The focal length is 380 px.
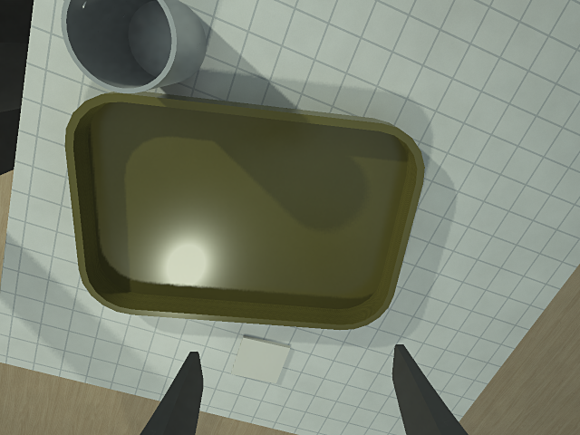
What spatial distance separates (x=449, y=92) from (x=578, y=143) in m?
0.145

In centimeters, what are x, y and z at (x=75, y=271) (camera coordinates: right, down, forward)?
(-23.1, 5.8, 41.1)

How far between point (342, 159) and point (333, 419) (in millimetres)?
355

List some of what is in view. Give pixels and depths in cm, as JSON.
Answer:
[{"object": "mug", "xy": [133, 42], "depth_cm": 32.3}, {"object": "tile", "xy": [260, 359], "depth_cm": 46.0}, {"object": "tray", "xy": [239, 209], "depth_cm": 38.6}]

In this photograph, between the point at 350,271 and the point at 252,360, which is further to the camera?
the point at 252,360

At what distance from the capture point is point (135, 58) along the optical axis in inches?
12.91

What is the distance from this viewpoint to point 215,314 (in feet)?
1.325

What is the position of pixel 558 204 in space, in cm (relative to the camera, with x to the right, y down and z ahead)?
(28.1, -1.4, 39.9)

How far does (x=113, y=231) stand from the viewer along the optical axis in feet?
1.282

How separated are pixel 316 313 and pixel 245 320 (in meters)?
0.080

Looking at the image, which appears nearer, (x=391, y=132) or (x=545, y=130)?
(x=391, y=132)

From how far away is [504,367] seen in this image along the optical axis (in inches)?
56.20

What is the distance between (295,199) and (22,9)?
734mm

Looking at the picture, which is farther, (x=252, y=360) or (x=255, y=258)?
(x=252, y=360)

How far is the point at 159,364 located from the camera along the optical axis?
46.4cm

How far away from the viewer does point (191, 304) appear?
0.415 meters

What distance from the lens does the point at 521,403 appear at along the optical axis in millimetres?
1504

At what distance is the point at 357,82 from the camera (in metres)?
0.345
